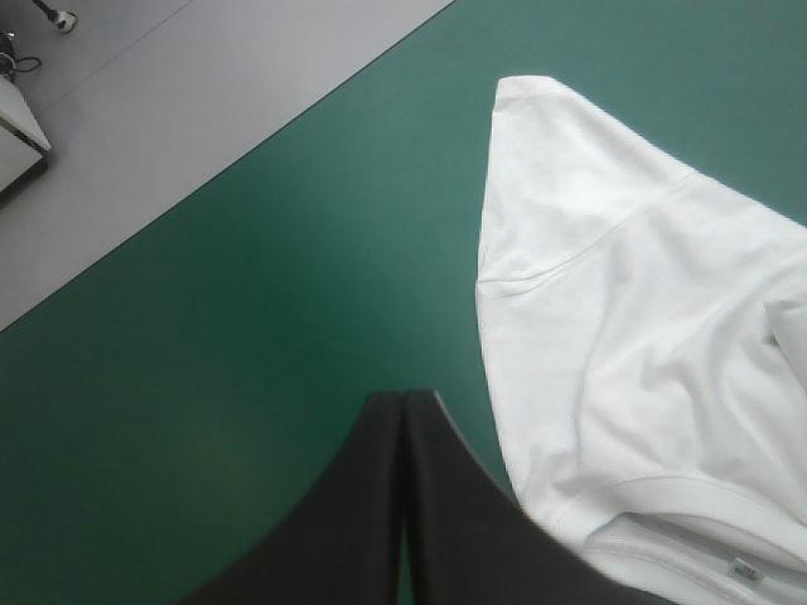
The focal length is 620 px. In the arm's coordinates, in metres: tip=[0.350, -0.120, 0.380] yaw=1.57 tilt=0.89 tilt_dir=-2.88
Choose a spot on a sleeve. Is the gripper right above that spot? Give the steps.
Sleeve: pixel (542, 139)
Going straight down, the gripper lands at: (557, 545)
Error right in the image: about 0.031 m (measured parallel to the ground, though from here the point appears left of the landing spot)
Error up in the image: about 0.295 m
Image right, in the arm's axes = (cos(yaw), sin(yaw)) = (cos(1.57), sin(1.57)) = (0.001, 1.000)
Image up, in the arm's axes = (-sin(yaw), cos(yaw)) = (-1.000, 0.001)
Move = error right * image right + error up * image up = 0.031 * (0.001, 1.000) + 0.295 * (-1.000, 0.001) = (-0.295, 0.031) m
Target = tip + move = (0.350, -0.120) + (-0.295, 0.031) = (0.055, -0.089) m
Length of the move = sqrt((-0.295)^2 + 0.031^2) = 0.297 m
Lined up (within 0.02 m)? 0.297 >= 0.02, so no
